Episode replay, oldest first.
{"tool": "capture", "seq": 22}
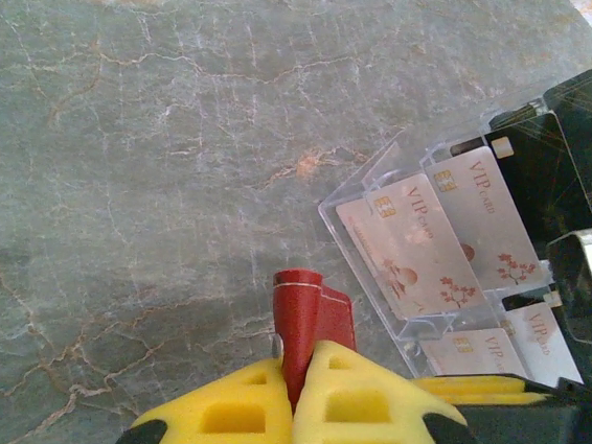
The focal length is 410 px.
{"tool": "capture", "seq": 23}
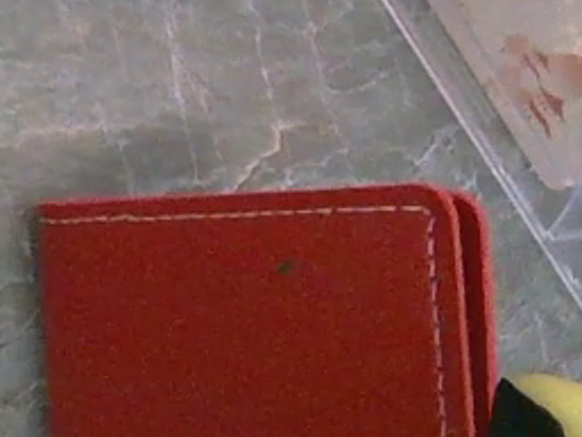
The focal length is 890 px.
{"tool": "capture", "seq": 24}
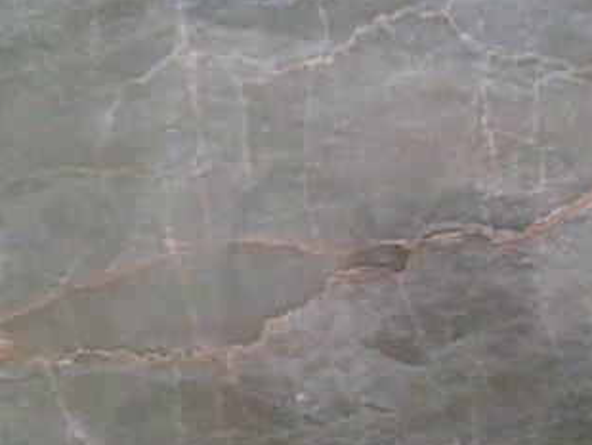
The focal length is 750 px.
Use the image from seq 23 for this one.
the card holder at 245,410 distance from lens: 5 inches.
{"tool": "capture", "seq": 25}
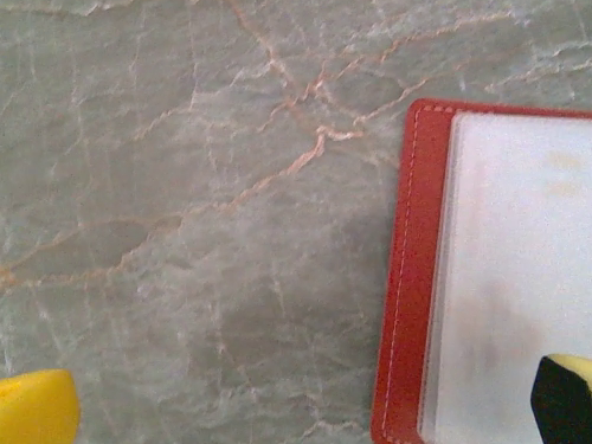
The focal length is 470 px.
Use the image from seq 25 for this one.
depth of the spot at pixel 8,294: 6 inches.
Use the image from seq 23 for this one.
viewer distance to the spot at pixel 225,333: 5 inches.
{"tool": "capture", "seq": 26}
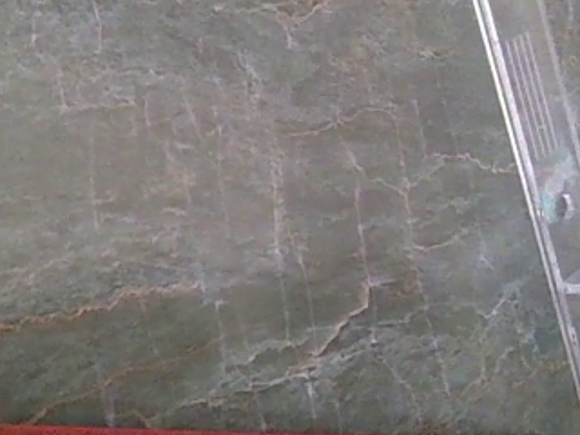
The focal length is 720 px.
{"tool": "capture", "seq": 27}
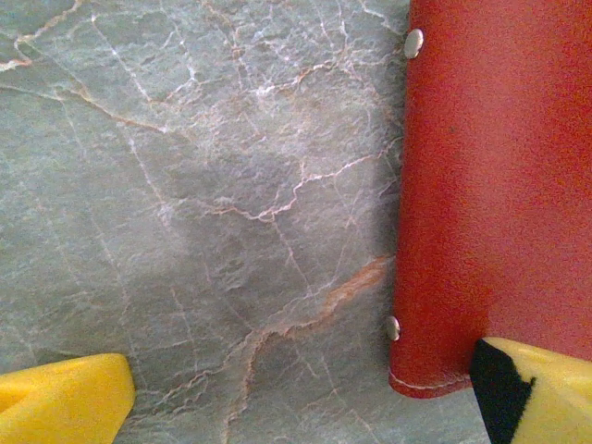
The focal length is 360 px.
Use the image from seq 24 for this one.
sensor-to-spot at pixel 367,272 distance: 5 inches.
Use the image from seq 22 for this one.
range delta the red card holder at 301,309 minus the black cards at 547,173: -5 inches.
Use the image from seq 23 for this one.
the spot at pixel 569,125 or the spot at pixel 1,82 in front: The spot at pixel 1,82.
